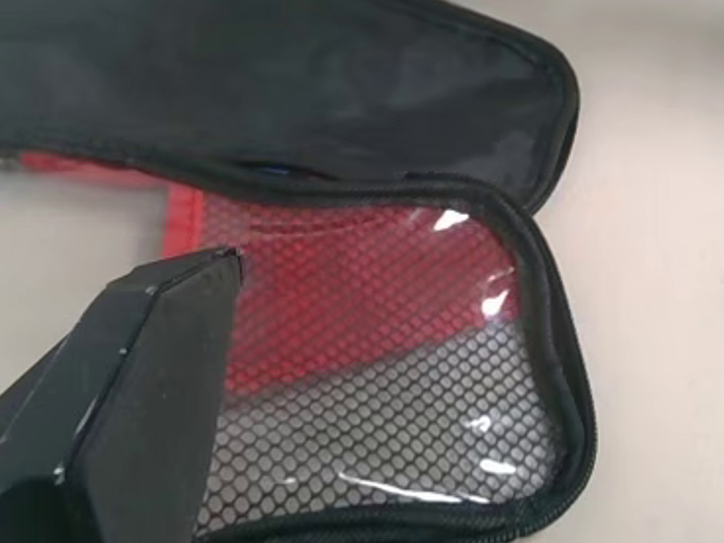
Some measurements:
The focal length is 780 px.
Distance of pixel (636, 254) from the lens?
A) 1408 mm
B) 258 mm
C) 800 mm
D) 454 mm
B

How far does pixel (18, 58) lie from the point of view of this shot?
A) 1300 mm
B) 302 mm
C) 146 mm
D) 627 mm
B

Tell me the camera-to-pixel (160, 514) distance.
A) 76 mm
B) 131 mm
A

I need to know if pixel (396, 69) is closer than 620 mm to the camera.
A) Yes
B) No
A

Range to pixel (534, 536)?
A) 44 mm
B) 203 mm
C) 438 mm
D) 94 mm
B

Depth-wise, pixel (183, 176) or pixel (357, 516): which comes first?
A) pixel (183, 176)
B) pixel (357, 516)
B

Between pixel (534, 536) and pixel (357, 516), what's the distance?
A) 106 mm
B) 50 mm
B

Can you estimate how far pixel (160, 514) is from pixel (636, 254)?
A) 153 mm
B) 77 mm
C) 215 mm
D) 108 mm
C

